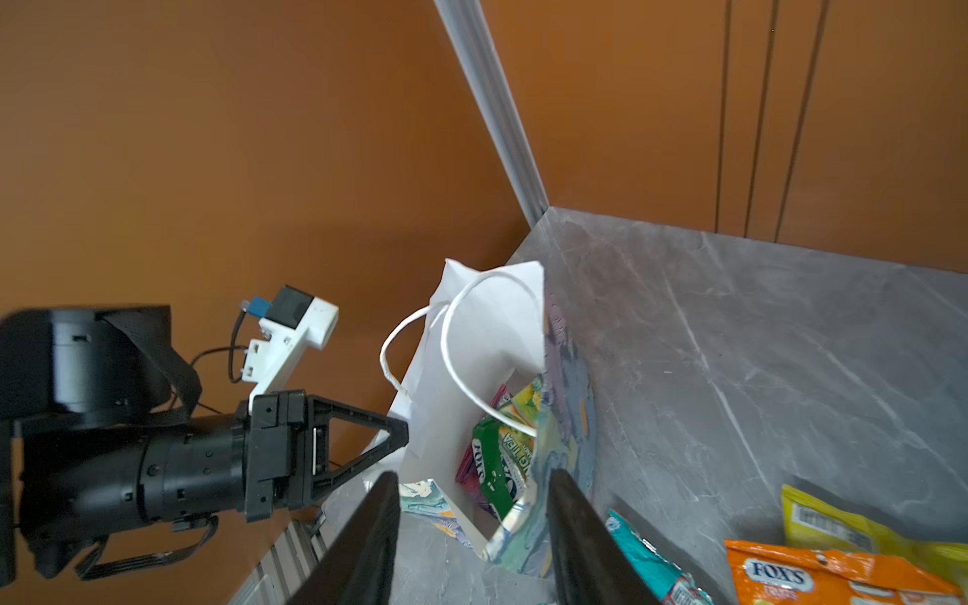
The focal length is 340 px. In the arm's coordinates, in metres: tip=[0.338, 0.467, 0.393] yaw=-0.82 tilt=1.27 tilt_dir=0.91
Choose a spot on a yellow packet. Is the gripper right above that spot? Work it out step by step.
Yellow packet: at (818, 526)
Where the gripper would land: (642, 604)
Gap right in the picture ≈ 0.162 m
Gap up in the picture ≈ 0.043 m
Picture right, in the arm's axes = (cos(yaw), sin(yaw)) = (cos(-0.82), sin(-0.82)) = (0.682, -0.731)
Picture up, in the arm's axes = (-sin(yaw), cos(yaw)) = (0.731, 0.682)
Move = gap right × picture right + gap up × picture up = 0.162 × (0.682, -0.731) + 0.043 × (0.731, 0.682) = (0.142, -0.089) m
Target = tip + move = (0.338, 0.467) + (0.142, -0.089) = (0.480, 0.378) m
Length of the move = √(0.142² + (-0.089)²) = 0.168 m
Lined up (within 0.02 m)? 0.168 ≥ 0.02, so no
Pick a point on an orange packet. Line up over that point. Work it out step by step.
Orange packet: at (778, 574)
Where the gripper would land: (642, 604)
Gap right in the picture ≈ 0.116 m
Gap up in the picture ≈ 0.013 m
Picture right, in the arm's axes = (cos(yaw), sin(yaw)) = (cos(-0.82), sin(-0.82)) = (0.682, -0.731)
Picture up, in the arm's axes = (-sin(yaw), cos(yaw)) = (0.731, 0.682)
Move = gap right × picture right + gap up × picture up = 0.116 × (0.682, -0.731) + 0.013 × (0.731, 0.682) = (0.089, -0.076) m
Target = tip + move = (0.338, 0.467) + (0.089, -0.076) = (0.427, 0.391) m
Length of the move = √(0.089² + (-0.076)²) = 0.117 m
Lined up before the move (within 0.02 m)? 0.117 ≥ 0.02, so no
